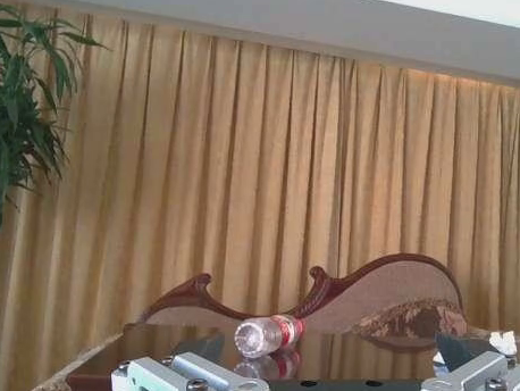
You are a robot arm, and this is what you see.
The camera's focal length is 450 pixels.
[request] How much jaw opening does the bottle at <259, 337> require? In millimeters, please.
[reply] 57mm.
